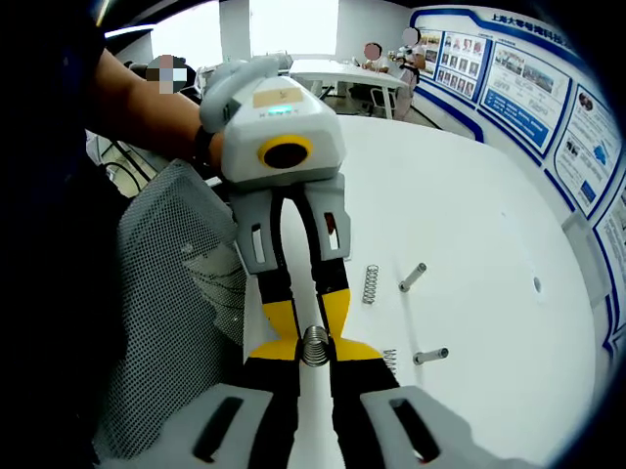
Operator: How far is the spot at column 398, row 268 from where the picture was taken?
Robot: 11.1 in
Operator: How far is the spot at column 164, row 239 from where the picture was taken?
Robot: 7.2 in
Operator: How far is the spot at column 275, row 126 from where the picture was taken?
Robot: 3.2 in
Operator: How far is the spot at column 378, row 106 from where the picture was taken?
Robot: 73.1 in
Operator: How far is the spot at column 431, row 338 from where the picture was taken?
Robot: 8.6 in
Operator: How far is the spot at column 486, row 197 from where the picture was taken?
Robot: 16.0 in
